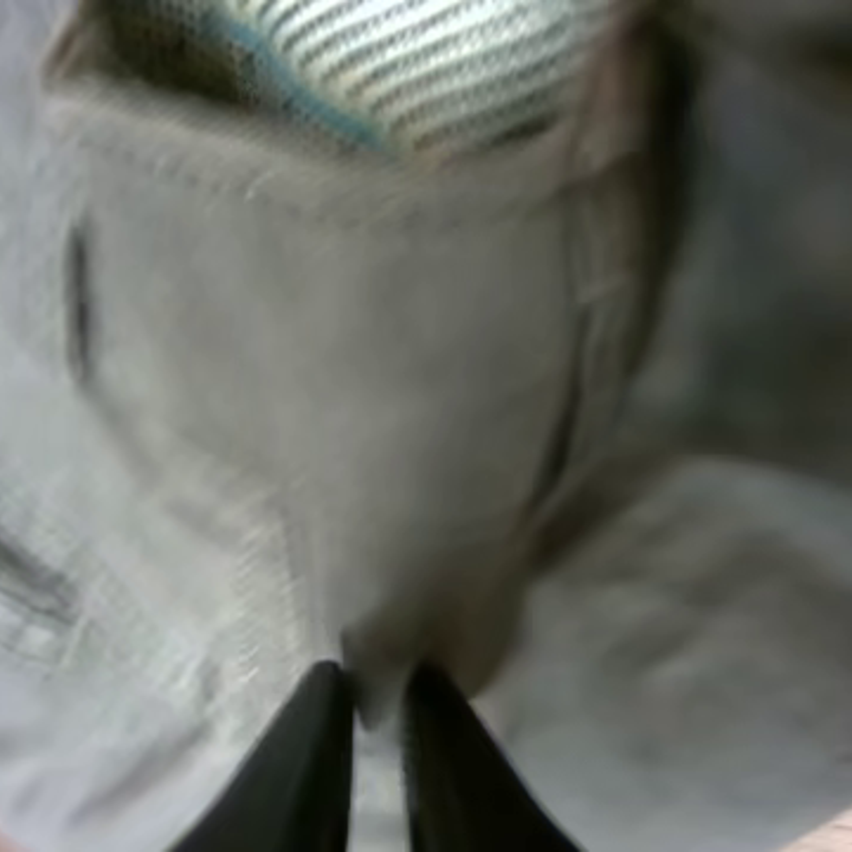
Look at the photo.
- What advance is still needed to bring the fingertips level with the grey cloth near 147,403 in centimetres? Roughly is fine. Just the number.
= 5
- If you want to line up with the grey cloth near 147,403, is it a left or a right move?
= left
